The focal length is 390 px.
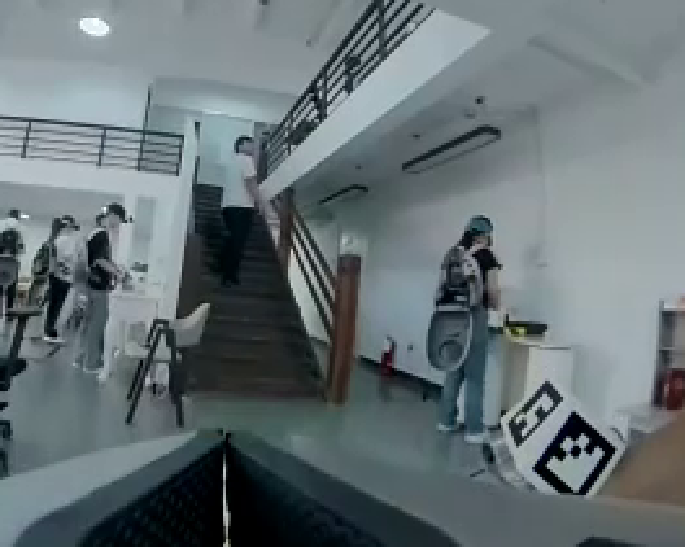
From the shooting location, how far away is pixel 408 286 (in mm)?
4780

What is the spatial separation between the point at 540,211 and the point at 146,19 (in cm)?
668.9

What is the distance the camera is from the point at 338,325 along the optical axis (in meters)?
3.42

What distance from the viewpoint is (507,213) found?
3582 millimetres

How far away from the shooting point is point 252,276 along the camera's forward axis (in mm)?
4606

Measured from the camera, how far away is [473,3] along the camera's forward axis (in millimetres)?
1725

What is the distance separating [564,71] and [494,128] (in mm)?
676

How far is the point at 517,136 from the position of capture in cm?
346.3

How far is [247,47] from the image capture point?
6272 millimetres

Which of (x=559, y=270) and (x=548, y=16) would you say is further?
(x=559, y=270)

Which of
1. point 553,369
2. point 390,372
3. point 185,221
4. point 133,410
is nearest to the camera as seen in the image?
point 133,410

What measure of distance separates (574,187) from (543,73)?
0.88m

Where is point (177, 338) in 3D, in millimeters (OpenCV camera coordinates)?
(-1018, 432, 2311)

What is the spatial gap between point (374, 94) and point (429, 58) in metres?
0.73

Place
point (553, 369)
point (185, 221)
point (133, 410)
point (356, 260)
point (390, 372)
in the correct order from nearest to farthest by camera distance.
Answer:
point (133, 410) < point (553, 369) < point (185, 221) < point (356, 260) < point (390, 372)

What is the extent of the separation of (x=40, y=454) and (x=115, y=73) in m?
6.40

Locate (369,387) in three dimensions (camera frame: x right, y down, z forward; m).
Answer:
(0.304, 1.169, 4.094)

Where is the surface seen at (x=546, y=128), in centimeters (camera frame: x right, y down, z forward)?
(176.1, -116.0, 319.3)

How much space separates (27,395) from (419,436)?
9.139 feet

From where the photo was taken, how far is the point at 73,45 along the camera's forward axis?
4972 millimetres

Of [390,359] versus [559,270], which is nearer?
[559,270]

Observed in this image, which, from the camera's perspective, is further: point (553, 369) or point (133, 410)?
point (553, 369)

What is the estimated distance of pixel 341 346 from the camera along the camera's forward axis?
11.162 ft
